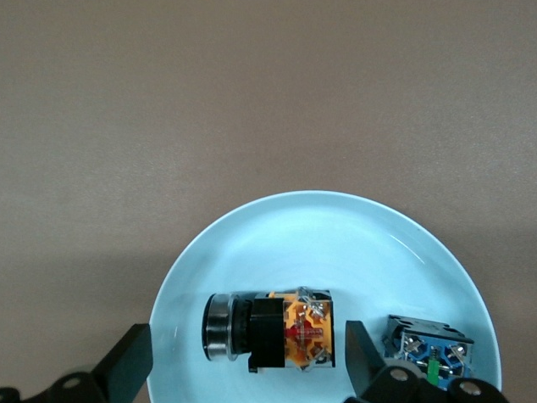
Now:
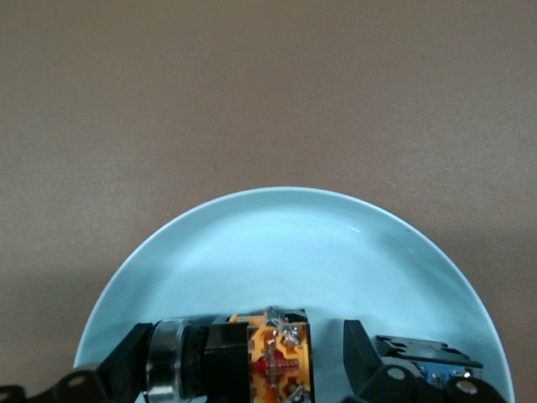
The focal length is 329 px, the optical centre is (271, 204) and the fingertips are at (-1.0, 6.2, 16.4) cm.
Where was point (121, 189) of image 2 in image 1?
[181, 187]
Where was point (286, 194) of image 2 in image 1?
[317, 196]
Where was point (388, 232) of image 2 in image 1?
[401, 230]
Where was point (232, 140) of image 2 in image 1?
[272, 148]
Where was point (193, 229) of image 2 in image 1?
[240, 222]
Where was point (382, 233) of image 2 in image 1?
[396, 231]
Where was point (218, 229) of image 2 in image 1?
[259, 223]
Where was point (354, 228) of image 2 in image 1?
[373, 226]
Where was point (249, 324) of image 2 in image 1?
[285, 300]
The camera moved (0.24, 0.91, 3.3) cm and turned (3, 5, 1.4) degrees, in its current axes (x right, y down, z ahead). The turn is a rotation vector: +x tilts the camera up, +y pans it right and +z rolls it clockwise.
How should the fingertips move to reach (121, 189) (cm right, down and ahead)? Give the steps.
In image 1: (181, 187)
Lens distortion: small
Corrected for the turn = (181, 187) rotated by (-3, -5, -1.4) degrees = (149, 207)
Parallax in x = 149 - 121 = 28 px
Pixels from centre = 149 - 271 = -122 px
Depth = (focal length * move right - pixels from centre * move ahead) / parallax = (329 * 0.24 - (-122) * 3.3) / 28 = (78.96 - (-402.6)) / 28 = 481.56 / 28 = 17.2 cm
Right of the camera = (x - centre x) * depth / focal length = (121 - 271) * 17.2 / 329 = -7.8 cm
Down from the camera = (y - centre y) * depth / focal length = (189 - 204) * 17.2 / 329 = -0.8 cm
From the fingertips = (right, down, depth) - fingertips = (-7.8, -0.8, 17.2) - (-1.0, 6.2, 16.4) = (-6.8, -7.0, 0.8) cm
Between the fingers? no
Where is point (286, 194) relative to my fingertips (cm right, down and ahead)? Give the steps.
In image 1: (317, 196)
Lens distortion: small
Corrected for the turn = (317, 196) rotated by (-3, -5, -1.4) degrees = (288, 212)
Parallax in y = 212 - 194 = 18 px
Pixels from centre = 212 - 204 = 8 px
Depth = (focal length * move down - pixels from centre * move ahead) / parallax = (329 * 0.91 - 8 * 3.3) / 18 = (299.39 - 26.4) / 18 = 272.99 / 18 = 15.2 cm
Right of the camera = (x - centre x) * depth / focal length = (286 - 271) * 15.2 / 329 = 0.7 cm
Down from the camera = (y - centre y) * depth / focal length = (194 - 204) * 15.2 / 329 = -0.5 cm
From the fingertips = (right, down, depth) - fingertips = (0.7, -0.5, 15.2) - (-1.0, 6.2, 16.4) = (1.7, -6.7, -1.2) cm
Between the fingers? no
